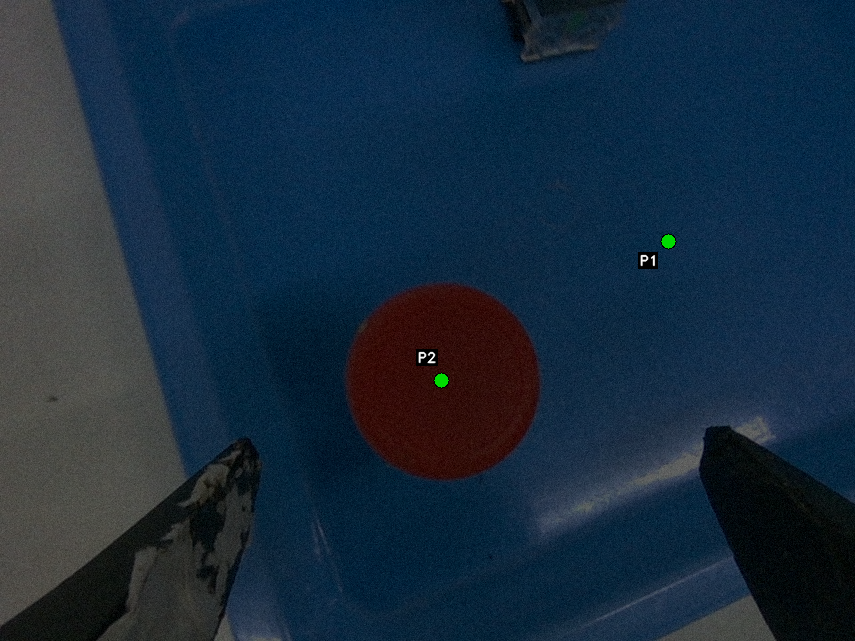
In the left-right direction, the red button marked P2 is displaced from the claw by 8 mm to the left.
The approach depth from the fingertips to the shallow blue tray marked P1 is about 116 mm.
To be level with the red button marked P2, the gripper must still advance 12 mm.
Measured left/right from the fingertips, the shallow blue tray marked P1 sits 78 mm to the right.
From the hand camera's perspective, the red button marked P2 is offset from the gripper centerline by 9 mm up.
